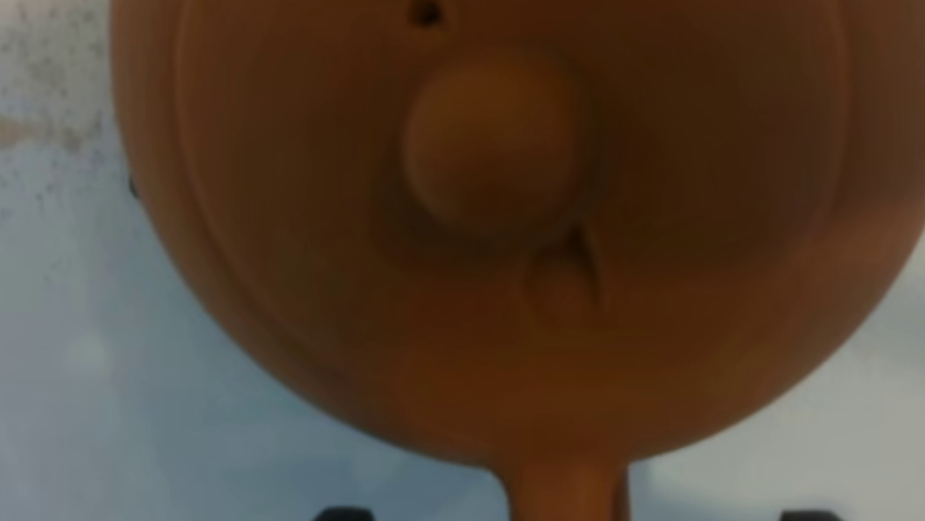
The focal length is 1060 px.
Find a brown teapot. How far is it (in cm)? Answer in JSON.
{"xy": [513, 128], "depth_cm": 8.6}
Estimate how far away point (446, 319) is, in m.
0.098
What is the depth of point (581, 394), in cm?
10.3
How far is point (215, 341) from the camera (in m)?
0.170
